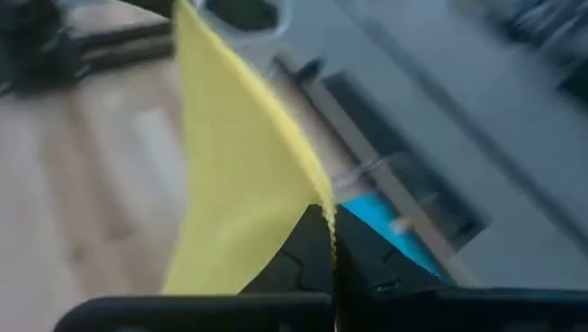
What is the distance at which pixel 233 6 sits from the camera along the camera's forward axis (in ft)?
1.636

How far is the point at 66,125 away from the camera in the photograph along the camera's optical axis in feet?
1.672

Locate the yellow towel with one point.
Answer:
(317,197)

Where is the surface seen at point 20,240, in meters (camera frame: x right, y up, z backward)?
(-0.320, -0.087, -0.416)

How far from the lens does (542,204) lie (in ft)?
6.165

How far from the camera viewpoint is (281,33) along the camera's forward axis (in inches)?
20.47

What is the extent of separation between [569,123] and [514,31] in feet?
2.750

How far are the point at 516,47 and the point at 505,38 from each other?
107 mm

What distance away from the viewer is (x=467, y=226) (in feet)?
3.003

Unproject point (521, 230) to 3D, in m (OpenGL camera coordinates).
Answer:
(1.091, -0.308, -1.759)

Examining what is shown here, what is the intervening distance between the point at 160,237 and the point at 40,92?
0.987 ft

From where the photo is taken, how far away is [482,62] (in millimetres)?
2467

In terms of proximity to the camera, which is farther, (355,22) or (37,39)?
(355,22)

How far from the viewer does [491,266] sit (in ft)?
5.316

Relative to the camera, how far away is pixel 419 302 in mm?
47

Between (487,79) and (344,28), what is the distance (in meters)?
0.999

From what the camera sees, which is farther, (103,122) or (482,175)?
(482,175)

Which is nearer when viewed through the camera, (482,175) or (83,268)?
(83,268)
